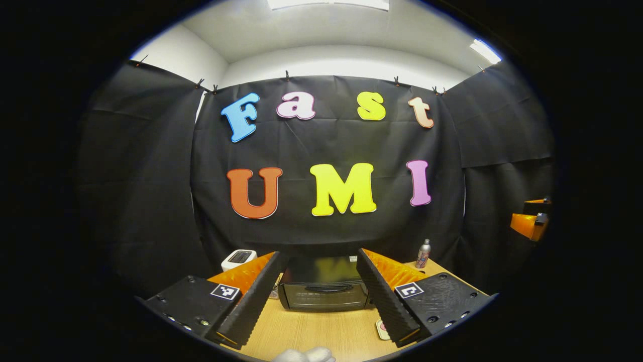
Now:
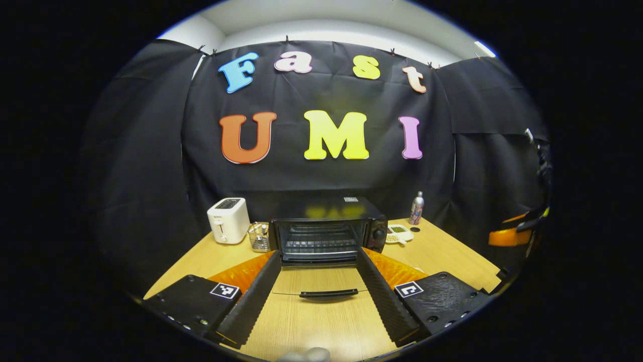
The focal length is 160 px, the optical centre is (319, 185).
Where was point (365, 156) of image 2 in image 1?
[373, 209]
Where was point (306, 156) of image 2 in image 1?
[314, 213]
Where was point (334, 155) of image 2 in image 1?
[342, 210]
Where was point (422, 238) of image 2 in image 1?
hidden
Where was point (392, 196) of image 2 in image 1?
[401, 244]
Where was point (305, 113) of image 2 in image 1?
[311, 168]
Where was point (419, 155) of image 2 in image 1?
[427, 200]
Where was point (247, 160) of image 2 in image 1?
[257, 216]
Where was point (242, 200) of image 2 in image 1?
[253, 253]
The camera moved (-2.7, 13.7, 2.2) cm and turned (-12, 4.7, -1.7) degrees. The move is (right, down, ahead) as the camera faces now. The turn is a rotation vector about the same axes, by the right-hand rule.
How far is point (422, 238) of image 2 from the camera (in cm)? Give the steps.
Match in image 1: hidden, so can't triangulate
Depth ≈ 53.1 cm
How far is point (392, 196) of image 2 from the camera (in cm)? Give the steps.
Match in image 1: (401, 244)
Lens distortion: too large to triangulate
Depth ≈ 80.3 cm
